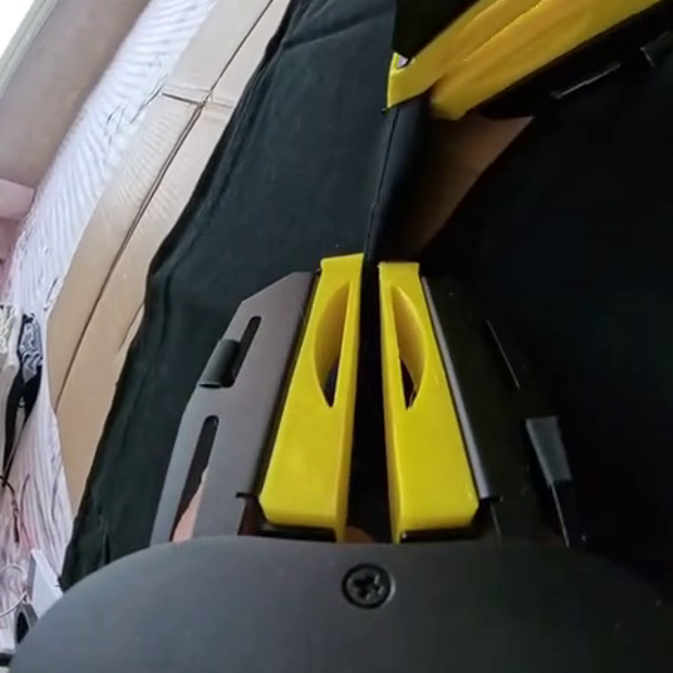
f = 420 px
Prompt: Judge whether pixel (319, 15) lies more than 70 cm away from the camera.
Response: no

Prompt: Pixel (14, 227) and pixel (67, 207): which of them is farther from the lens? Tell me briefly.
Response: Farther: pixel (14, 227)

Prompt: How far is pixel (179, 335) located from pixel (289, 70)? [centimetres] Round it. Tell me briefly.
Response: Best guess: 28 cm.

